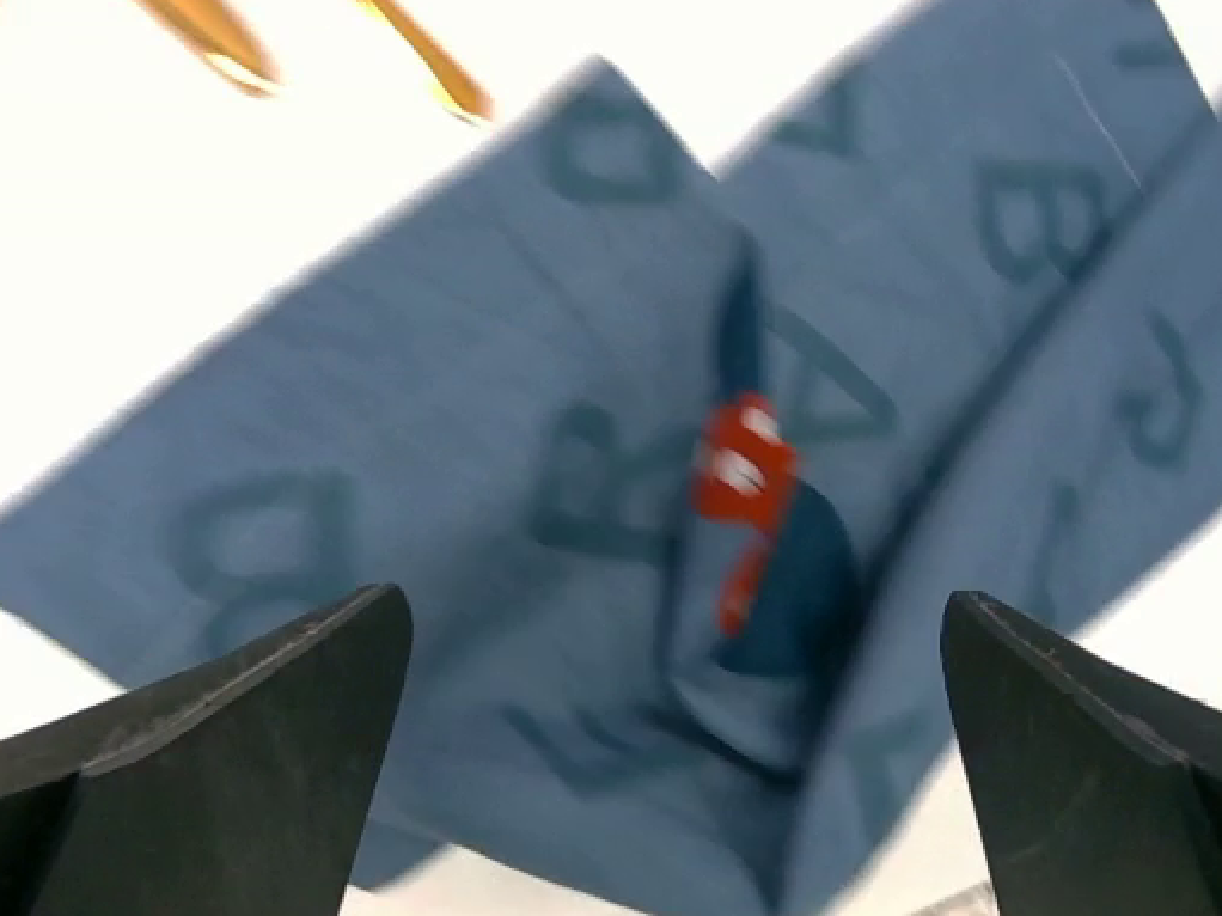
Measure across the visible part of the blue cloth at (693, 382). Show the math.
Actual size ≈ 22.1 cm
Endpoints: (508, 147), (940, 695)
Apparent size = sqrt((940 - 508)^2 + (695 - 147)^2) = 698 px
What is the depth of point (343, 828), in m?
0.124
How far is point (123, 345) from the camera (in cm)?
25.0
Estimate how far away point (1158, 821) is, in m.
0.079
